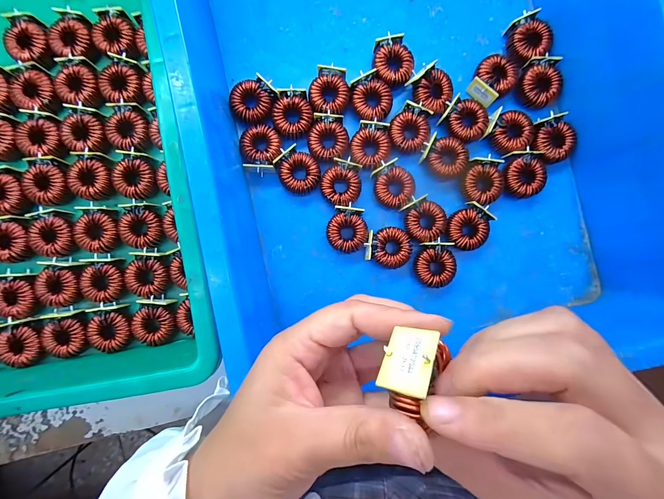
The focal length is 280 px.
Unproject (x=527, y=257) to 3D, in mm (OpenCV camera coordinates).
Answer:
(184, 8, 264)

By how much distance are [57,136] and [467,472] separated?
14.63 inches

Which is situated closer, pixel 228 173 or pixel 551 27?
pixel 228 173

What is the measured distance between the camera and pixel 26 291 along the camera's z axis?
24.0 cm

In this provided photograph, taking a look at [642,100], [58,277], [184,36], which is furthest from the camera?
[58,277]

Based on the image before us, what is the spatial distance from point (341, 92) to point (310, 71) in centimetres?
4.2

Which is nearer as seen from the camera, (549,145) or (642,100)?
(642,100)

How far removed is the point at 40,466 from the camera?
2.954ft

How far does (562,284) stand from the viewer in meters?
0.261

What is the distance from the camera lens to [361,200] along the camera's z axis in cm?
26.5

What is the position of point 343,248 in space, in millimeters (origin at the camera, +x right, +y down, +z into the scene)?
(10, -1, 248)

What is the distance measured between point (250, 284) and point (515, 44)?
0.311 m

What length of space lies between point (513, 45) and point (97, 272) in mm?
420

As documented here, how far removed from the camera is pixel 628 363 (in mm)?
176

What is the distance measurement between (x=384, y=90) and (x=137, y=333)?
301 mm

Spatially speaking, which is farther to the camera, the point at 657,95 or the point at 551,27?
the point at 551,27

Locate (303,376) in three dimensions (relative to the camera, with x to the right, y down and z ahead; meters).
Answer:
(-0.013, 0.059, 0.131)

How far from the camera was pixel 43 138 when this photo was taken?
0.243 metres

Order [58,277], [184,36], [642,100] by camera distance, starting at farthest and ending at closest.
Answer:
1. [58,277]
2. [642,100]
3. [184,36]

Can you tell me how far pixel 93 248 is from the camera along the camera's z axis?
24.2 cm

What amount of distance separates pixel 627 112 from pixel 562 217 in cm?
9.0

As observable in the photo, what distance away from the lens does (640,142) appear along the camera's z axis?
8.12 inches

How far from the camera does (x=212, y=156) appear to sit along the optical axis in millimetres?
178
